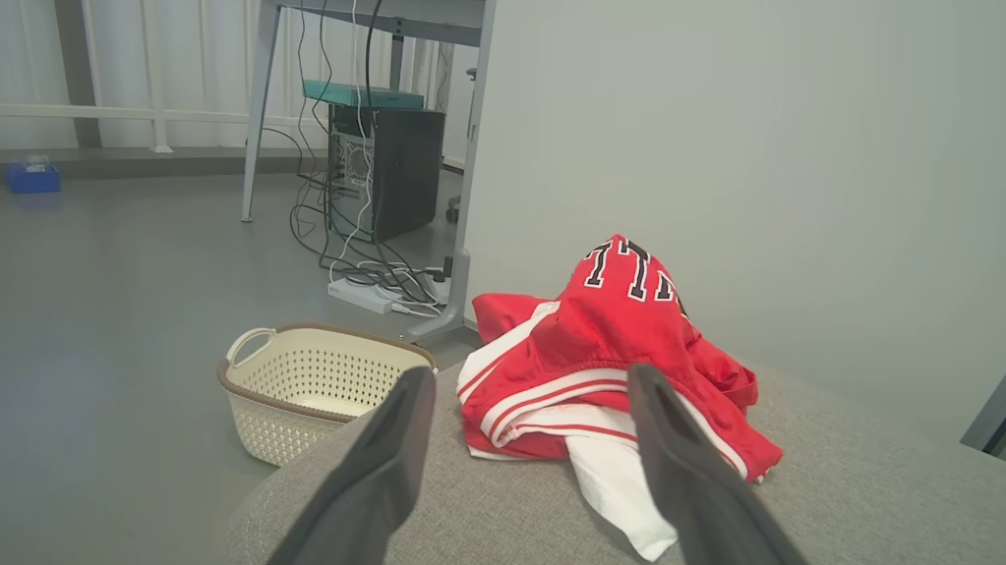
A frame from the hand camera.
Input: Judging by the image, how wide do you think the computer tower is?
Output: Somewhere near 1.4 feet.
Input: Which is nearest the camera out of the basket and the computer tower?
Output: The basket is the nearer one.
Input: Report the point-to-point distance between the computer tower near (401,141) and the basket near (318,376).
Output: Close to 3.5 feet.
